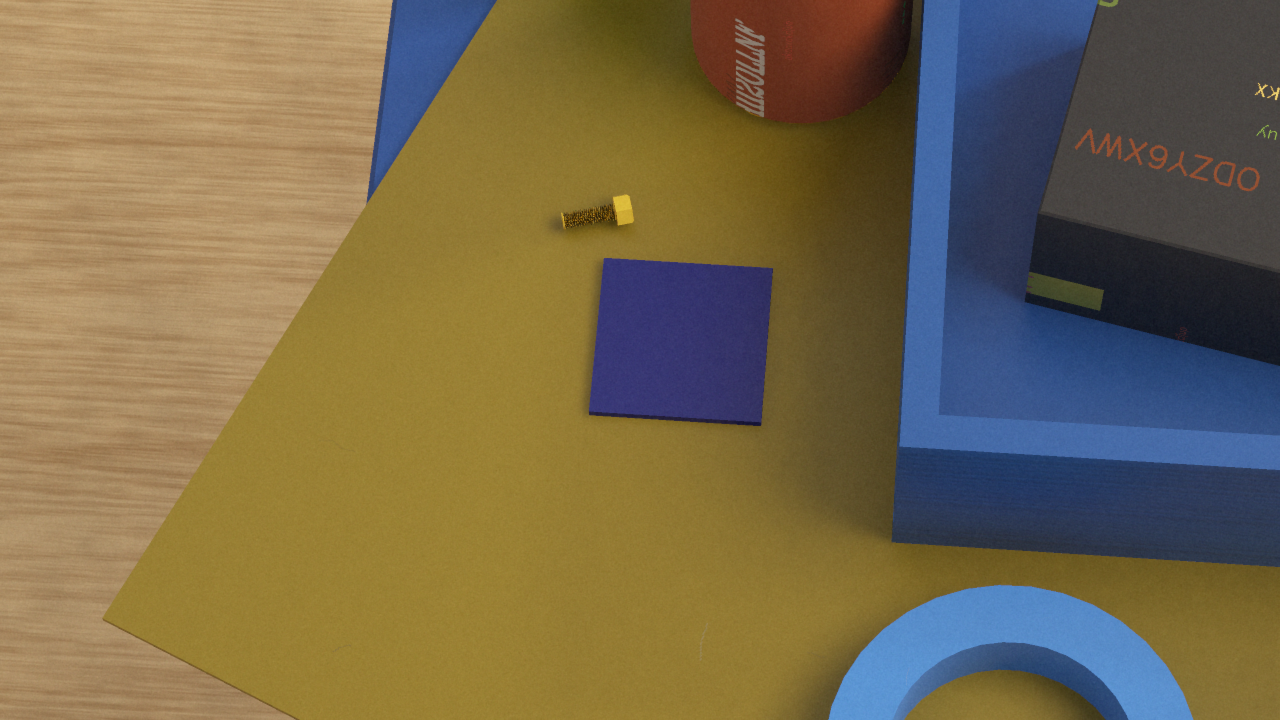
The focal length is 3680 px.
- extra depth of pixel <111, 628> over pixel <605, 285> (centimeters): 61
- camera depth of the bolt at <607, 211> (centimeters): 121
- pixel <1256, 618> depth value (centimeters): 115
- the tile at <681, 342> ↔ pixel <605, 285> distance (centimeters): 3
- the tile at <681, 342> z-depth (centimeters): 120
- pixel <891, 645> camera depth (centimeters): 113
